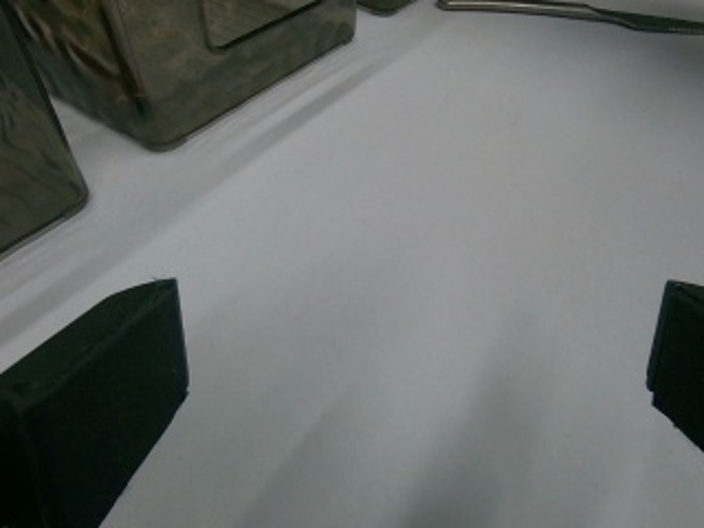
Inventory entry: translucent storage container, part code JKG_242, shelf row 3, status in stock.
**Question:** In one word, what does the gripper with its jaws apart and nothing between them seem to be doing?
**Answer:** Approaching

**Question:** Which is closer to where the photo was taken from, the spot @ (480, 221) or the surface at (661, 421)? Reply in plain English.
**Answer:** Going with the surface at (661, 421).

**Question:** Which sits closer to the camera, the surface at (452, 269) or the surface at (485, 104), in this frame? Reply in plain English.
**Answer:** That's the surface at (452, 269).

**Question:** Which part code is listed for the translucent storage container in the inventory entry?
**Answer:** JKG_242

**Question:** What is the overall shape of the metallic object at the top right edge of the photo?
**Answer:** Long and thin

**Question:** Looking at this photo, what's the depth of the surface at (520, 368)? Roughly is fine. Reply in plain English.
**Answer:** The surface at (520, 368) sits about 0.15 metres away.

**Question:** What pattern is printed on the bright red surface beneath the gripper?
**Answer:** The surface is plain and whitish-grey

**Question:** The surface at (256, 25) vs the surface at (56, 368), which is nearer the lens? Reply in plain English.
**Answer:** Pretty sure it's the surface at (56, 368).

